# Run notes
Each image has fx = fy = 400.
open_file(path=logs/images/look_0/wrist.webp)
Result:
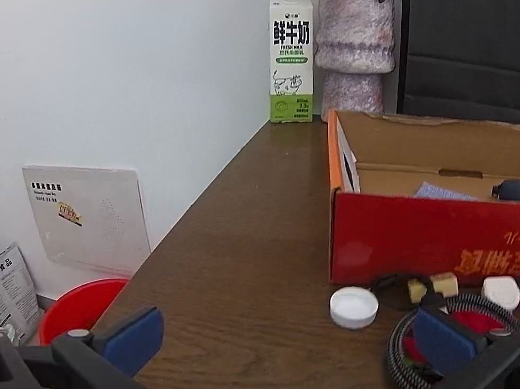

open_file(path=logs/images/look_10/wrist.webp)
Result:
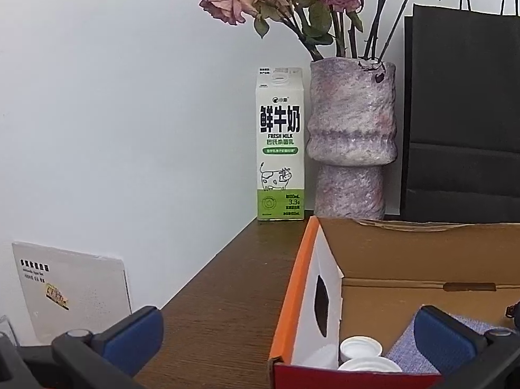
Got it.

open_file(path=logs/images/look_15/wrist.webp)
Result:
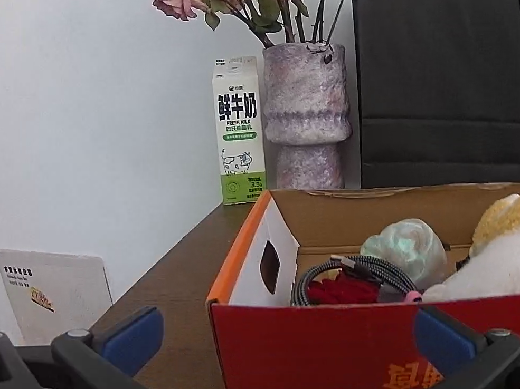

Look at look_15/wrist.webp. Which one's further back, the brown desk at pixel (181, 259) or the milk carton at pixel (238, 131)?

milk carton

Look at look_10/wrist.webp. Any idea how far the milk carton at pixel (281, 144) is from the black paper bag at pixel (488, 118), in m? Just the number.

0.301

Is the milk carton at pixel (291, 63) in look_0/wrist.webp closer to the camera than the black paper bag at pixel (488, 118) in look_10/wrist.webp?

no

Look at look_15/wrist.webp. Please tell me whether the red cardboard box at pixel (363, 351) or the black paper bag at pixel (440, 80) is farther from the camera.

black paper bag

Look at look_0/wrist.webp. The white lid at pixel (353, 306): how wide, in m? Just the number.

0.030

